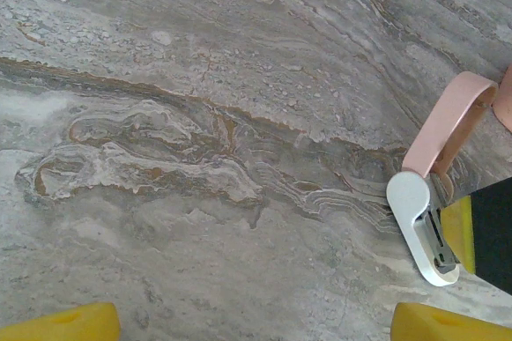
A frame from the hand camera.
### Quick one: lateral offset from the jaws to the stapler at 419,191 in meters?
Taken left-right from the claw, the stapler at 419,191 is located 0.088 m to the right.

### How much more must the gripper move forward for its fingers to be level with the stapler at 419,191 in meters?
Along the tool axis, the stapler at 419,191 sits beyond the tool tip by 0.099 m.

